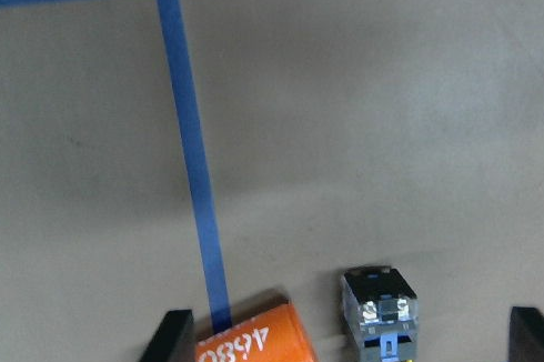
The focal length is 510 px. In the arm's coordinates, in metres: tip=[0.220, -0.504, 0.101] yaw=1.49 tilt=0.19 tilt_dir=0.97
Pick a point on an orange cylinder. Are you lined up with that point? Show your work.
Orange cylinder: pixel (261, 357)
Where the gripper would land: (304, 204)
Error right in the image ≈ -0.027 m
Error up in the image ≈ -0.056 m
Image right, in the arm's axes = (cos(yaw), sin(yaw)) = (cos(1.49), sin(1.49)) = (0.081, 0.997)
Image up, in the arm's axes = (-sin(yaw), cos(yaw)) = (-0.997, 0.081)
Move = error right × image right + error up × image up = -0.027 × (0.081, 0.997) + (-0.056) × (-0.997, 0.081) = (0.054, -0.031) m
New position = tip + move = (0.220, -0.504) + (0.054, -0.031) = (0.274, -0.535) m
Distance to move = √(0.054² + (-0.031)²) = 0.062 m
Lined up (within 0.02 m)? 0.062 ≥ 0.02, so no
